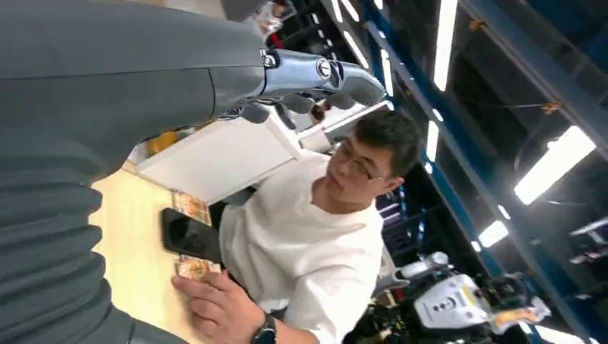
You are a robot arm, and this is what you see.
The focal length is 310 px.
Seen from the camera, the surface at (365, 249) lies at a depth of 0.75 m.
Looking at the surface at (201, 297) and the surface at (391, 155), what sits nearer the lens is the surface at (201, 297).
From where the picture was taken, the surface at (263, 291) is about 0.82 m away.
Depth-wise, the surface at (297, 272) exceeds the surface at (213, 312) by 0.26 m.
The surface at (365, 249) lies at a distance from the surface at (297, 272) of about 0.17 m.
The surface at (201, 297) lies at a distance from the surface at (213, 312) of about 0.03 m.
